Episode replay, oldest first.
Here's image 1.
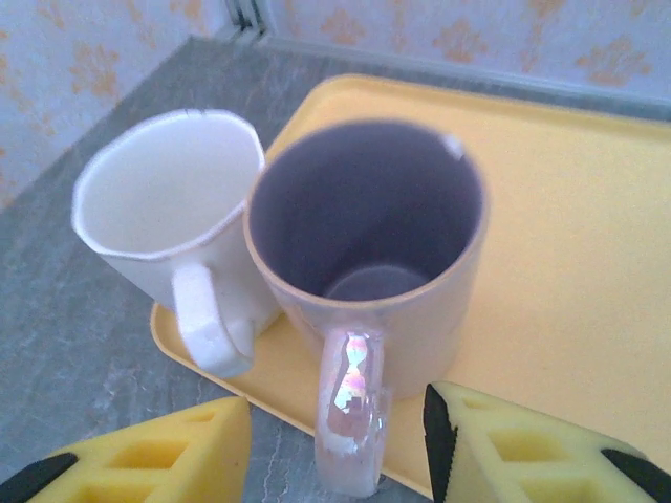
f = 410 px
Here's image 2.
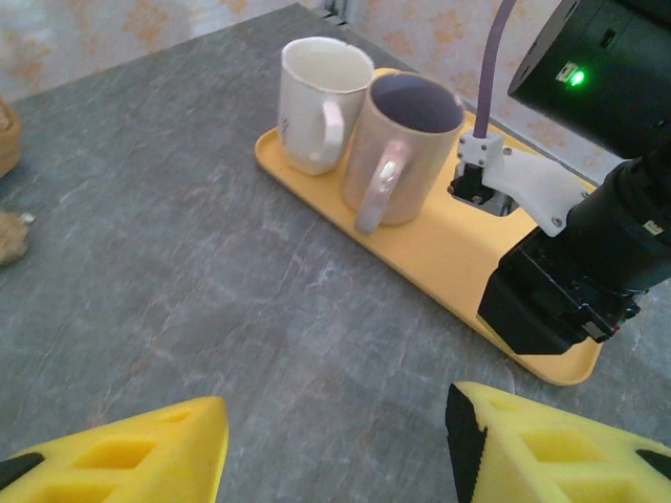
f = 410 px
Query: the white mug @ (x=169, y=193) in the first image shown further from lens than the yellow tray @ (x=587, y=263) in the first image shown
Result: no
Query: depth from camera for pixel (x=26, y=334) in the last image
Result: 12 in
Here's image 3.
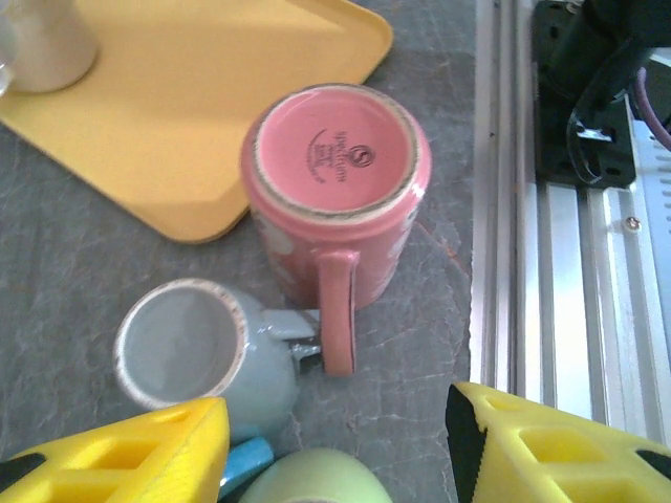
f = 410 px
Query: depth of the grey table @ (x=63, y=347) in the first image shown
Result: 11 in
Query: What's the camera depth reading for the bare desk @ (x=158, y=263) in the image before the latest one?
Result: 14 in
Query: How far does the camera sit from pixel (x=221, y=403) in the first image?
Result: 3 in
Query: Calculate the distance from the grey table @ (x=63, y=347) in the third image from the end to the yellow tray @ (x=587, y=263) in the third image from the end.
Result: 13 in
